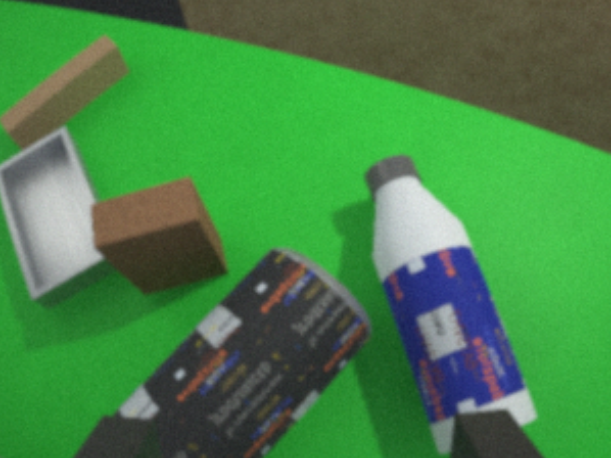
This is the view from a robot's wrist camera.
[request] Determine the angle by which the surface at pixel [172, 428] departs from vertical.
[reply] 90°
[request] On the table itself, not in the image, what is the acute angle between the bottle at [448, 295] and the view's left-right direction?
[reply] 74°
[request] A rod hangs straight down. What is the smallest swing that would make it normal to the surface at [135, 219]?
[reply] 0°
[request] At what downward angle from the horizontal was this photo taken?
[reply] 66°
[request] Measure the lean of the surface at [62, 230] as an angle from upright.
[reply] 90°
